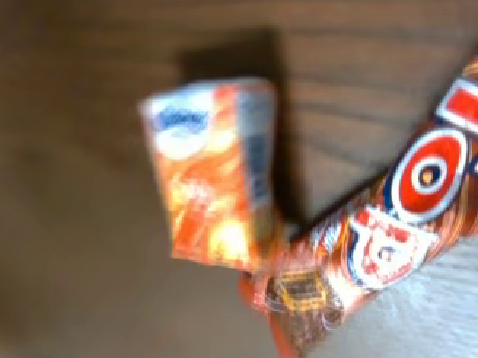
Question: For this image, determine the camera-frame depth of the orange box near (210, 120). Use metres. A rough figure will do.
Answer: Maybe 0.18 metres.

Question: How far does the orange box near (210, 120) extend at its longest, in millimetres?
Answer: I'd put the orange box near (210, 120) at 74 millimetres.

